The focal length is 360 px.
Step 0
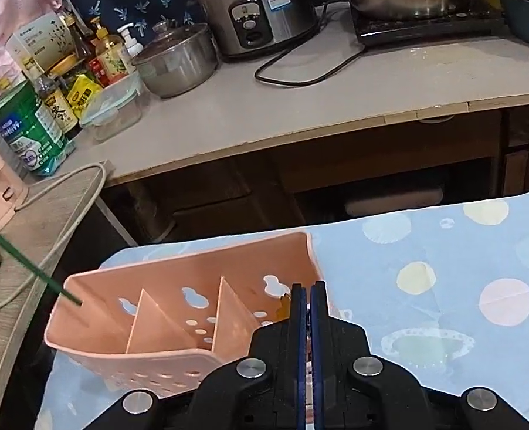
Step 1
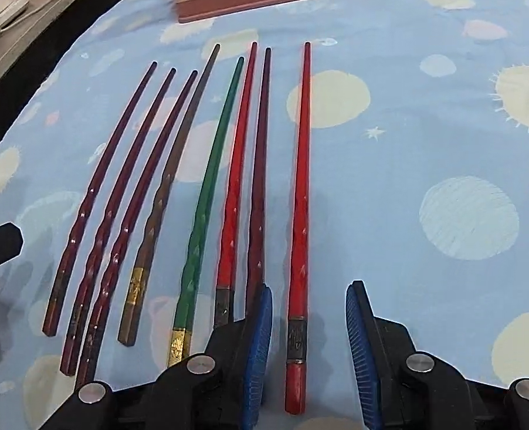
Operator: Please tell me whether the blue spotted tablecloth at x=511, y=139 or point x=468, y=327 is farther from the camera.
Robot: the blue spotted tablecloth at x=511, y=139
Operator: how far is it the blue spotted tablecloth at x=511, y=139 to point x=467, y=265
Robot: 83 mm
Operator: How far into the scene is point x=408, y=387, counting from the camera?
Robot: 71 mm
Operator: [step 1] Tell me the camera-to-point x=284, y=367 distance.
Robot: 139 mm
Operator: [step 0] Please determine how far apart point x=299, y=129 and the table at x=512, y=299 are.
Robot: 335 mm
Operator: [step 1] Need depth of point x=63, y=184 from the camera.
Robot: 244 mm
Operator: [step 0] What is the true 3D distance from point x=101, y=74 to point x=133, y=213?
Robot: 427 mm
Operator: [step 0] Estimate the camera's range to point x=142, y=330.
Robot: 227 mm
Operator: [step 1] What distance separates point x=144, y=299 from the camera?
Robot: 174 mm
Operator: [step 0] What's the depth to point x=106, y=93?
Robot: 749 mm
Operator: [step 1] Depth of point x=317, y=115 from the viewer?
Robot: 209 mm
